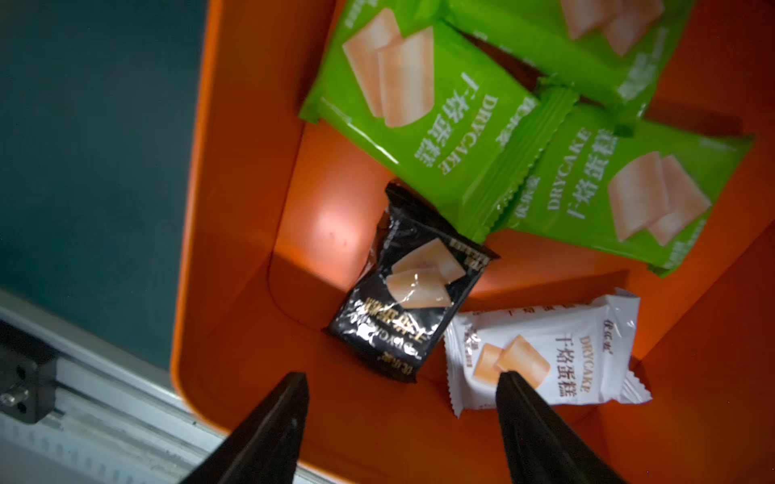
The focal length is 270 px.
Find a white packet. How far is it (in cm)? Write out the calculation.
Location: (545, 355)
Opposite edges: (447, 367), (632, 346)
Size in the image = √((632 − 447)² + (367 − 346)²) = 186 px
Real size ≈ 8.0 cm
Distance = focal length × real size ÷ size in the image = 270 × 8.0 ÷ 186 = 11.6 cm
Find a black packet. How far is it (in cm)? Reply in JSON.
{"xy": [410, 293], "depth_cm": 11.2}
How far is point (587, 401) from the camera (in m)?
0.124
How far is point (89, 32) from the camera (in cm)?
11.3
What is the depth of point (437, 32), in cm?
8.2
